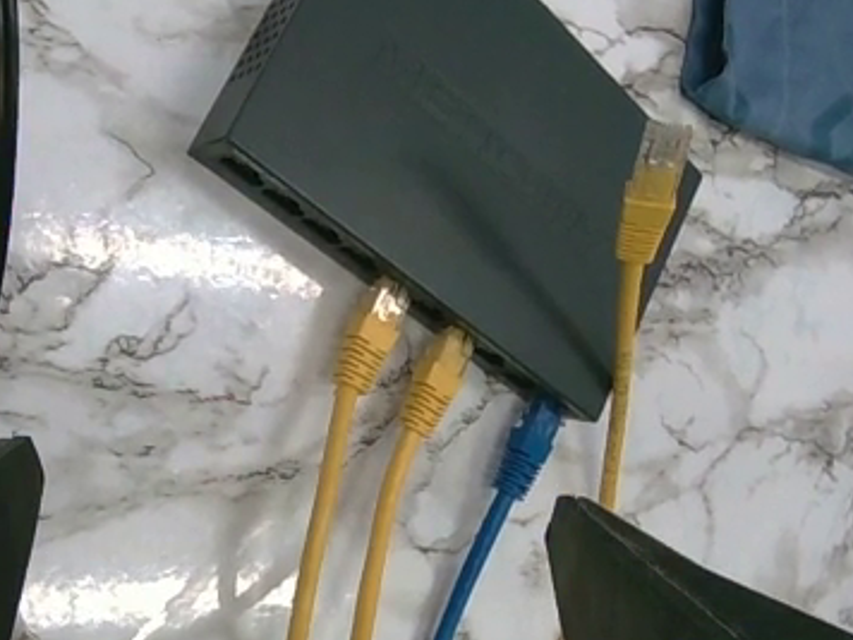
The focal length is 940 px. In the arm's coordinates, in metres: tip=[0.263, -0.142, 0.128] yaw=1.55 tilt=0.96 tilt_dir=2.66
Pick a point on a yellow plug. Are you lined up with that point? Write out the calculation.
Yellow plug: at (662, 154)
Spot straight below the gripper: (71, 453)
Offset right in the image: about 0.129 m
Offset up in the image: about 0.076 m
Image right, in the arm's axes = (cos(yaw), sin(yaw)) = (cos(1.55), sin(1.55)) = (0.021, 1.000)
Image up, in the arm's axes = (-sin(yaw), cos(yaw)) = (-1.000, 0.021)
Move = offset right * image right + offset up * image up = 0.129 * (0.021, 1.000) + 0.076 * (-1.000, 0.021) = (-0.073, 0.131) m
Goal = tip + move = (0.263, -0.142) + (-0.073, 0.131) = (0.190, -0.011) m
Length of the move = sqrt((-0.073)^2 + 0.131^2) = 0.150 m
Lined up (within 0.02 m)? 0.150 >= 0.02, so no
